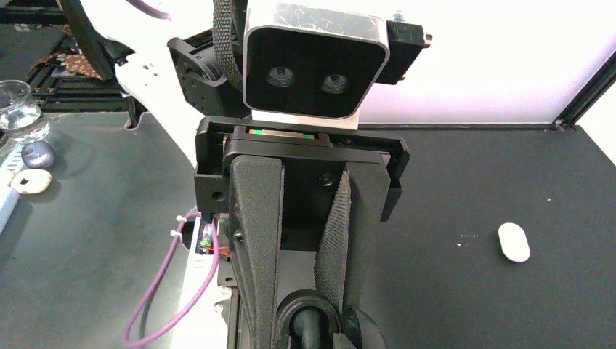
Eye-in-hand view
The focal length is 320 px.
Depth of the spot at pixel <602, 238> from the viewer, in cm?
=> 54.2 cm.
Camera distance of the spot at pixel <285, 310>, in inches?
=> 4.5 in.
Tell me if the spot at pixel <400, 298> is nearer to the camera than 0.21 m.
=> No.
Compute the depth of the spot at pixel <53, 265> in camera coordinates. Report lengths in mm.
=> 464 mm.
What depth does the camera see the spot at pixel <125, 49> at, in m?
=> 0.380 m.
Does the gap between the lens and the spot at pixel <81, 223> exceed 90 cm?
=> No.
